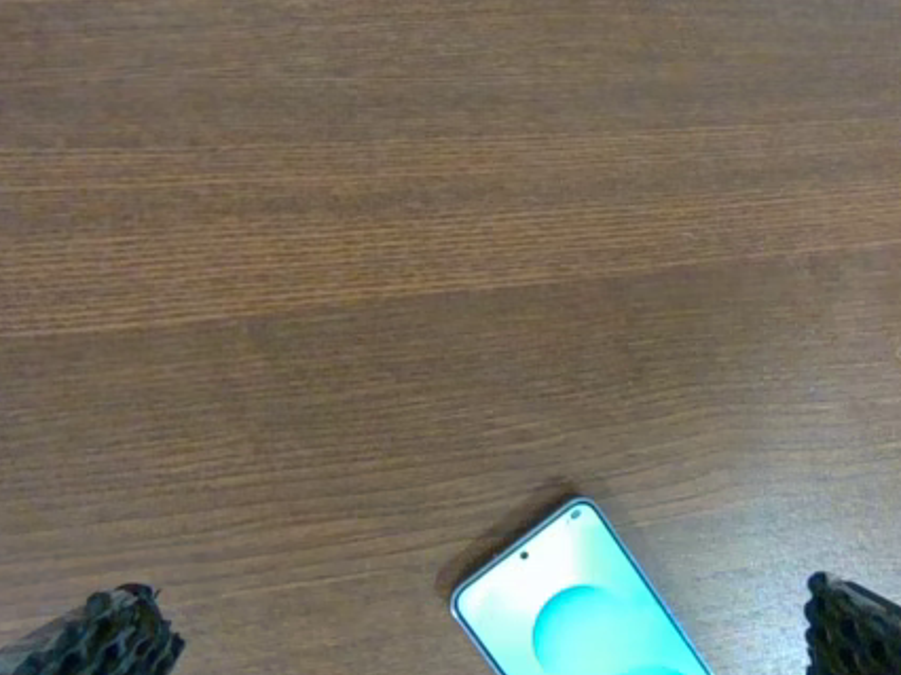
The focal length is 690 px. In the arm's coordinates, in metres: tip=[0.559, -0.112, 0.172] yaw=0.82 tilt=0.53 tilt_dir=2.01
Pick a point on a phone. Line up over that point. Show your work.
Phone: at (565, 618)
Spot straight below the gripper: (395, 479)
Gap right in the image ≈ 0.067 m
Gap up in the image ≈ -0.055 m
Image right, in the arm's axes = (cos(yaw), sin(yaw)) = (cos(0.82), sin(0.82)) = (0.682, 0.731)
Image up, in the arm's axes = (-sin(yaw), cos(yaw)) = (-0.731, 0.682)
Move = gap right * image right + gap up * image up = 0.067 * (0.682, 0.731) + (-0.055) * (-0.731, 0.682) = (0.086, 0.011) m
Target = tip + move = (0.559, -0.112) + (0.086, 0.011) = (0.645, -0.101) m
Length of the move = sqrt(0.086^2 + 0.011^2) = 0.087 m
Lined up already (within 0.02 m)? 0.087 >= 0.02, so no
